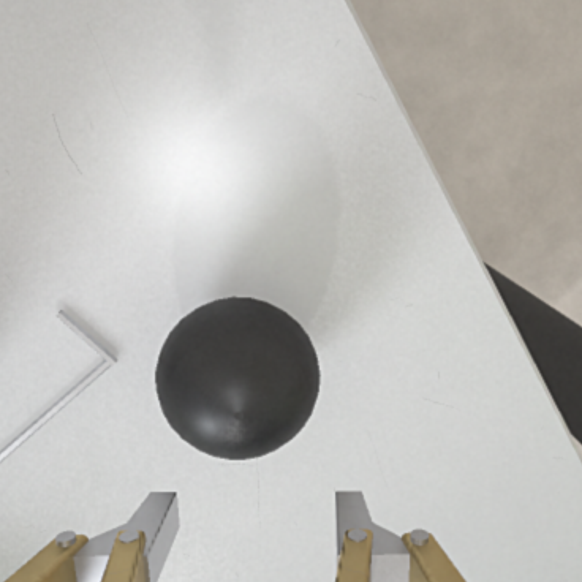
In this image, the depth of the hex key near x=60, y=400 is roughly 9.3 in.
In this image, the depth of the ball near x=238, y=378 is roughly 7.4 in.
In this image, the depth of point x=206, y=32 is roughly 7.8 in.
In this image, the depth of point x=41, y=71 is roughly 7.7 in.
In this image, the depth of point x=187, y=196 is roughly 8.5 in.
The alignment correction needed for the ball near x=238, y=378 in the gripper's frame is 0.3 in to the left and 1.2 in up.
To aim the arm at the hex key near x=60, y=400, jog it 3.3 in to the left and 0.3 in up.
To center point x=206, y=32 on the tool axis, the gripper moves 0.7 in to the left and 5.3 in up.
